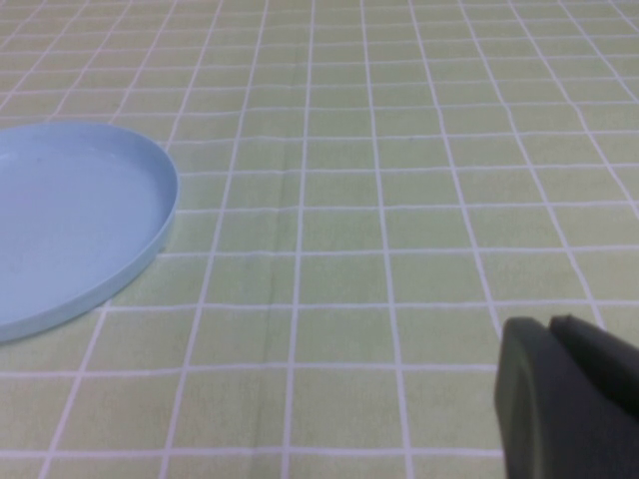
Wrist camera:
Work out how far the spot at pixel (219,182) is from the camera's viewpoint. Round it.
That's 36 cm.

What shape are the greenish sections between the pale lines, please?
They are four-sided, like squares or rectangles.

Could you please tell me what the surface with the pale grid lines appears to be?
It appears to be a tiled surface.

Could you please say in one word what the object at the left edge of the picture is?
Plate

